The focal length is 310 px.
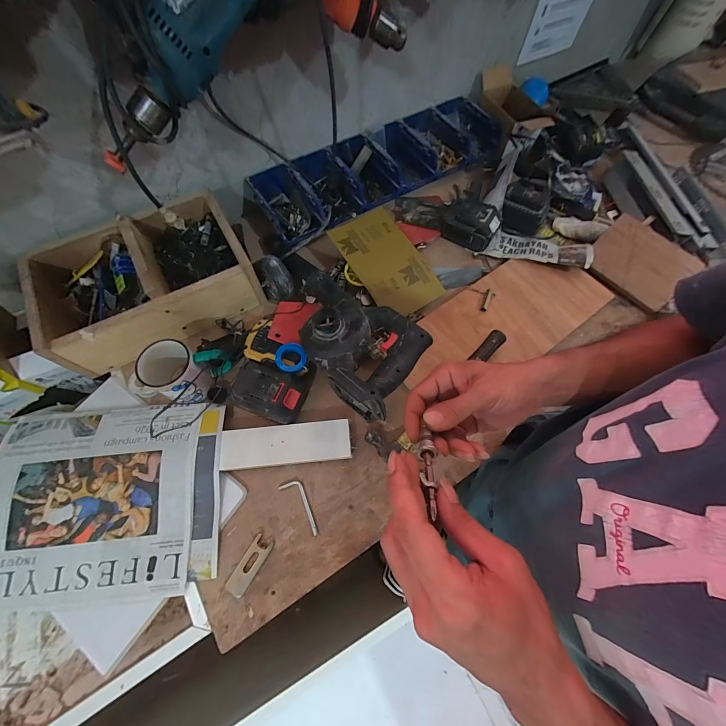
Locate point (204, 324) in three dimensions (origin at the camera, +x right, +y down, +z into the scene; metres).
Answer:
(-0.301, -0.072, 0.595)

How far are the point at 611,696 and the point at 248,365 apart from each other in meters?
0.55

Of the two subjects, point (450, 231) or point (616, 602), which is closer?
point (616, 602)

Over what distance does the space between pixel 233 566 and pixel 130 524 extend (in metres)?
0.17

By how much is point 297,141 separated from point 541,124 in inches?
21.87

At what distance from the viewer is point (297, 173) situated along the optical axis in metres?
0.66

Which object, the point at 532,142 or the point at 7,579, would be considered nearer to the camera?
the point at 7,579

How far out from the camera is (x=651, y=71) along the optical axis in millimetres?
872

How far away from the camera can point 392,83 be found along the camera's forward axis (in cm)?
66.6

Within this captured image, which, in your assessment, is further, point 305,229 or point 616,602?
point 305,229

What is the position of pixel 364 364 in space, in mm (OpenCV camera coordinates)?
(3, 3, 570)

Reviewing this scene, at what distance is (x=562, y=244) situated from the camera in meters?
0.69

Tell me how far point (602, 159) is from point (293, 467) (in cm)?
101.9

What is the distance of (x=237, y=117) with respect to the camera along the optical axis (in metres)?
0.56

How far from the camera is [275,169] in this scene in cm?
66.5

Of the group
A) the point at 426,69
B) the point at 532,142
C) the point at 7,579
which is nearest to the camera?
the point at 7,579

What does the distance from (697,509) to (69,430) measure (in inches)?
29.36

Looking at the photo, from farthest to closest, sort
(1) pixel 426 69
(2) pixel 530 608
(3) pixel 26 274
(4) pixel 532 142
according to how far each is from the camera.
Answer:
(4) pixel 532 142, (1) pixel 426 69, (3) pixel 26 274, (2) pixel 530 608

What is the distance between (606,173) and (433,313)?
0.61m

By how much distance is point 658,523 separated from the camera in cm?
20.5

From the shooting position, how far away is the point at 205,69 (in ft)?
1.26

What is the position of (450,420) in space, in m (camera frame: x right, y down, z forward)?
(0.083, 0.054, 0.295)

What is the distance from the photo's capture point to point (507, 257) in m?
0.67
